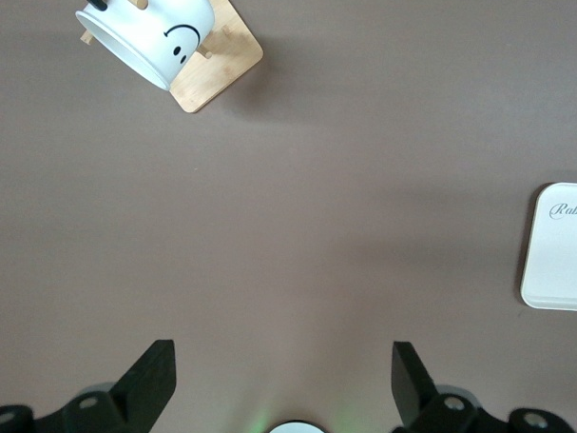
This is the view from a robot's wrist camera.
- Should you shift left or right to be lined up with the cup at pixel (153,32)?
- The cup at pixel (153,32)? left.
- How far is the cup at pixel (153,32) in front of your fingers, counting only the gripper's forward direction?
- Estimated 170 millimetres.
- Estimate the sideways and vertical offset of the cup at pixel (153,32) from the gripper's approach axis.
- It's 123 millimetres to the left and 211 millimetres up in the gripper's frame.
